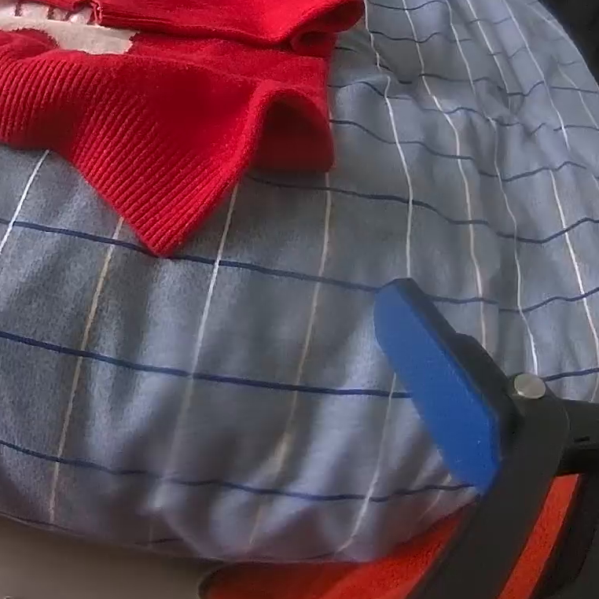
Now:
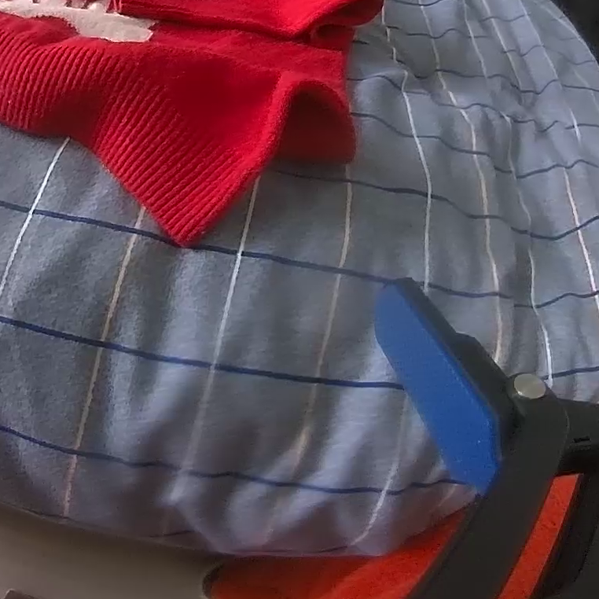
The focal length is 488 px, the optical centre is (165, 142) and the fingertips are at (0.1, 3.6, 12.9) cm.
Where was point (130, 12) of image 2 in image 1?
[111, 23]
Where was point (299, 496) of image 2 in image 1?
[282, 503]
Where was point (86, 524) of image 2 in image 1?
[74, 531]
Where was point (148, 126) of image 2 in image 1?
[125, 137]
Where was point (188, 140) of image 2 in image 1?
[165, 151]
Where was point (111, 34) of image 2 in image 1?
[90, 46]
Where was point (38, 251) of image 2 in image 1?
[18, 262]
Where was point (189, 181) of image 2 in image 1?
[167, 192]
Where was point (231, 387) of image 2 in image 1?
[211, 396]
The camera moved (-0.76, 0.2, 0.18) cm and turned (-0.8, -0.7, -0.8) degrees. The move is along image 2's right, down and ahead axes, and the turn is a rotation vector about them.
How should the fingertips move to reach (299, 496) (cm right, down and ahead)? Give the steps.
In image 1: (282, 503)
Lens distortion: too large to triangulate
Depth ≈ 16.6 cm
Right of the camera ≈ 5.9 cm
Down from the camera ≈ 15.5 cm
From the fingertips = (right, down, depth) - fingertips = (5.9, 15.5, 16.6) - (0.1, 3.6, 12.9) = (5.8, 11.9, 3.7) cm
Between the fingers? no
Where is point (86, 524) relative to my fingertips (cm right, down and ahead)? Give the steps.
In image 1: (74, 531)
Lens distortion: too large to triangulate
Depth ≈ 17.2 cm
Right of the camera ≈ -3.6 cm
Down from the camera ≈ 17.7 cm
From the fingertips = (right, down, depth) - fingertips = (-3.6, 17.7, 17.2) - (0.1, 3.6, 12.9) = (-3.7, 14.1, 4.3) cm
Between the fingers? no
